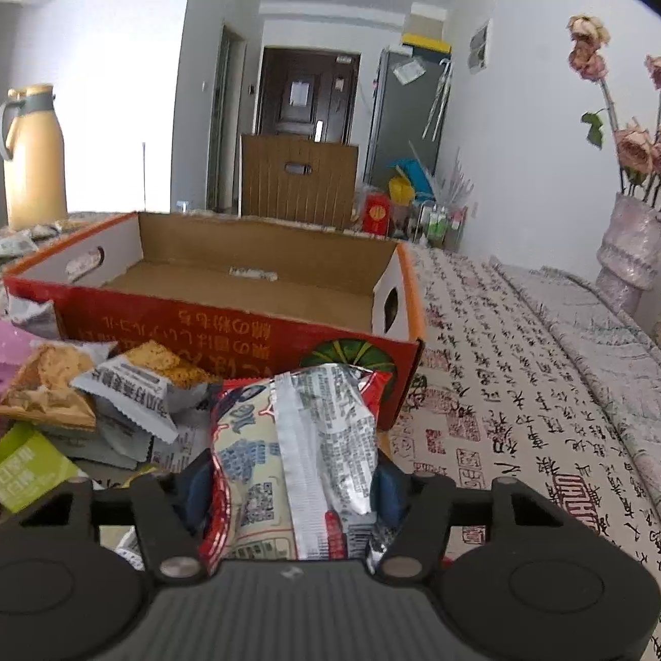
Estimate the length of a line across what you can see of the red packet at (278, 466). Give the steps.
True span ≈ 5.3 cm
Opposite edges: (213, 460), (372, 476)
Span in the image = √((372 - 213)² + (476 - 460)²) = 160 px
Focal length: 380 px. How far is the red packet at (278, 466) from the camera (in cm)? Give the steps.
Distance from the camera = focal length · true span / span in the image = 380 · 5.3 / 160 = 12.6 cm
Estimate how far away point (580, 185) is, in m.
0.74
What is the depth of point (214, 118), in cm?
294.6
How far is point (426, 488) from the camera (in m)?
0.09
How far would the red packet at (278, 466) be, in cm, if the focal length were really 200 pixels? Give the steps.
Distance from the camera = focal length · true span / span in the image = 200 · 5.3 / 160 = 6.6 cm
